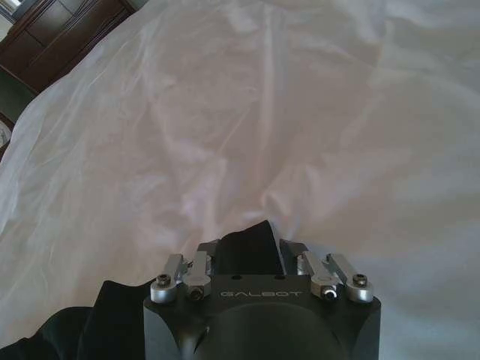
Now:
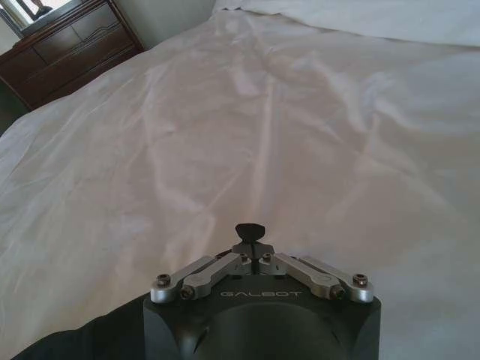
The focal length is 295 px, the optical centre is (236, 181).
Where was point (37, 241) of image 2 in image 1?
[63, 212]
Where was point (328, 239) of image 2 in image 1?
[344, 159]
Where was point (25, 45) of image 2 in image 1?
[19, 29]
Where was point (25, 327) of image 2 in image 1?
[66, 287]
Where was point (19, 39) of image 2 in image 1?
[11, 24]
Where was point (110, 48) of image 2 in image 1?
[102, 18]
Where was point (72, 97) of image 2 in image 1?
[73, 73]
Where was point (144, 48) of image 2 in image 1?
[134, 8]
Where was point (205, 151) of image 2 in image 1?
[208, 98]
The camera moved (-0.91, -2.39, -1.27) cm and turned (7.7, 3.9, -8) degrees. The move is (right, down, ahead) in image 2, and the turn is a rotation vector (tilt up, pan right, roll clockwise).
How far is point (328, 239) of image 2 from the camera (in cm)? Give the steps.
Match in image 1: (344, 159)
Lens distortion: small
Without the rotation = (344, 159) rotated by (-7.7, -3.9, 8) degrees = (321, 212)
Disparity in y = 212 - 239 = -27 px
Pixels from centre = 212 - 181 = 31 px
Depth = (focal length · move down - pixels from centre · move ahead) / disparity = (295 · (-2.39) - 31 · (-1.27)) / (-27) = (-705.05 - (-39.37)) / (-27) = -665.68 / (-27) = 24.7 cm
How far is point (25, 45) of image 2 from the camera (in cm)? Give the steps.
Match in image 1: (19, 29)
Lens distortion: small
Without the rotation = (19, 29) rotated by (-7.7, -3.9, 8) degrees = (23, 41)
Disparity in y = 41 - 45 = -4 px, too small to triangulate
Estimated depth ≈ 228.7 cm
